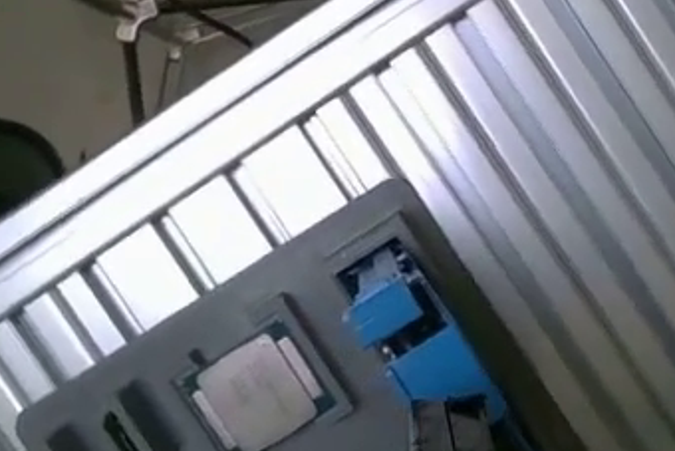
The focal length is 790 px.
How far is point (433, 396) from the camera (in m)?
0.191
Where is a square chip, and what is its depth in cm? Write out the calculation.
Pixel: (257, 396)
Edges: (210, 422), (306, 365)
Size in the image = √((306 − 210)² + (422 − 365)²) = 112 px
True size ≈ 4.7 cm
Depth = focal length × true size / size in the image = 790 × 4.7 / 112 = 33.2 cm
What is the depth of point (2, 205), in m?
1.158
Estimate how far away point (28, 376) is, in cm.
35.1
